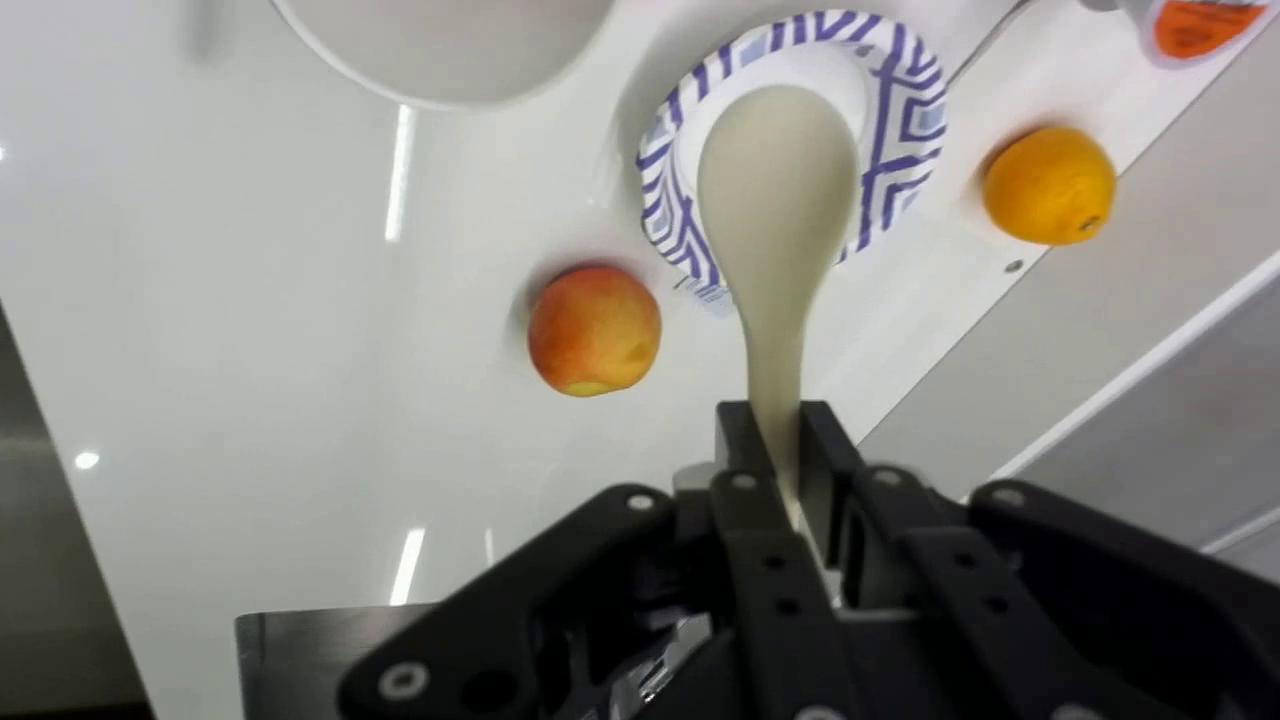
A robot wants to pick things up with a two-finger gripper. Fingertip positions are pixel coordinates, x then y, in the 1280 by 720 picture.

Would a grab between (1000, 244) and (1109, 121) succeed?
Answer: Yes

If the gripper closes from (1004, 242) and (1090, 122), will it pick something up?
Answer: Yes

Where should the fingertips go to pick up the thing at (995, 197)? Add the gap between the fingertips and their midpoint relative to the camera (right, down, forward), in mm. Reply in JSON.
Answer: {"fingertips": [[980, 235], [1119, 134]], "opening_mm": 85, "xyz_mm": [230, -102, 420]}

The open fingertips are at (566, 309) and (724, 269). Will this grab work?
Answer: No

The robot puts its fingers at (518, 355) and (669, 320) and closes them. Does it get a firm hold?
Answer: Yes

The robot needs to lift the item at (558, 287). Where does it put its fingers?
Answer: [[515, 346], [669, 315]]

